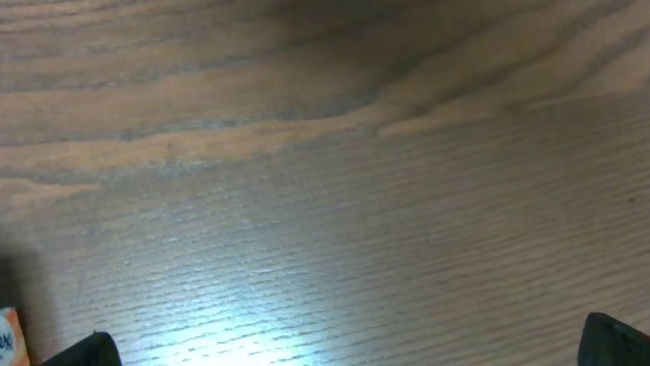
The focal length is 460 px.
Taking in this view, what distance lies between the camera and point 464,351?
0.24m

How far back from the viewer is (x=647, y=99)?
0.24m

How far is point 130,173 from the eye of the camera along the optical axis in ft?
0.73

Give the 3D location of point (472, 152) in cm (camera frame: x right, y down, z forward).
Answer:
(7.6, -1.5, 23.3)

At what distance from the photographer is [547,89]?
0.767 ft

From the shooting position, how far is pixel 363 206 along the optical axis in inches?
9.10

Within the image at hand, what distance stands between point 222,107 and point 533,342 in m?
0.20

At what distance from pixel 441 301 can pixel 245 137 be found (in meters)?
0.13

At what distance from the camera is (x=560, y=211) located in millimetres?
237

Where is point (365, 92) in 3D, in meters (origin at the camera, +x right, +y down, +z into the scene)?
(0.020, -0.045, 0.228)

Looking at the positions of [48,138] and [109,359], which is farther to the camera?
[48,138]

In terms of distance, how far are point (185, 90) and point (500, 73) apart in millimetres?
158

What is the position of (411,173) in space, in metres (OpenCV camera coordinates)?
(0.044, -0.005, 0.232)

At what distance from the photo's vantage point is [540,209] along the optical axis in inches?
9.31

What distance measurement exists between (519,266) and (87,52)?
24.1 centimetres

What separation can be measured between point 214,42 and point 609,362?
0.20 m

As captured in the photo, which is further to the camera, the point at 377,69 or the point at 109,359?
the point at 377,69

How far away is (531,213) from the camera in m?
0.24

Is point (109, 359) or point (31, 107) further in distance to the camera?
point (31, 107)

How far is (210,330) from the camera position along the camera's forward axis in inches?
9.04

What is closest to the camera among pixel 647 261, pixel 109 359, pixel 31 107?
pixel 109 359

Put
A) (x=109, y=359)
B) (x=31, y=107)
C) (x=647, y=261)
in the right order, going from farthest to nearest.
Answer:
(x=647, y=261), (x=31, y=107), (x=109, y=359)
